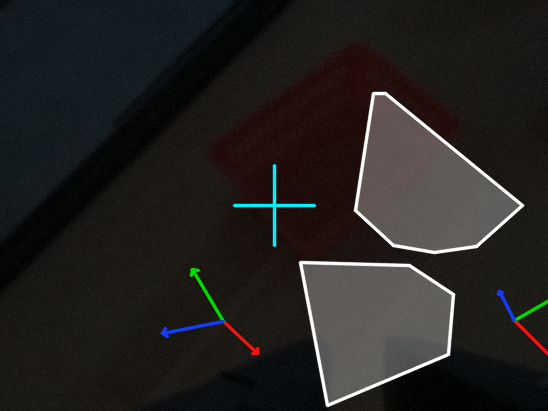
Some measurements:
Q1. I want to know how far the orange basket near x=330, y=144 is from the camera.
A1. The orange basket near x=330, y=144 sits 0.570 m from the camera.

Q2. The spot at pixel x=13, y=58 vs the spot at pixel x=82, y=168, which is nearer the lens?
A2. Of the spot at pixel x=13, y=58 and the spot at pixel x=82, y=168, nearest the camera position is the spot at pixel x=82, y=168.

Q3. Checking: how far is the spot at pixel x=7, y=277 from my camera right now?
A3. Measured from the camera, the spot at pixel x=7, y=277 is 0.530 m away.

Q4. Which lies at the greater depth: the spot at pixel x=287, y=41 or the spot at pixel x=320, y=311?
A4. Ranking the spot at pixel x=287, y=41 and the spot at pixel x=320, y=311 by depth, the farther comes out as the spot at pixel x=287, y=41.

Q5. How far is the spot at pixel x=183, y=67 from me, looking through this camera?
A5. The spot at pixel x=183, y=67 sits 0.608 m from the camera.

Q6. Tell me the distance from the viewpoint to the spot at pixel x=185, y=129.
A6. The range from the camera to the spot at pixel x=185, y=129 is 0.592 m.

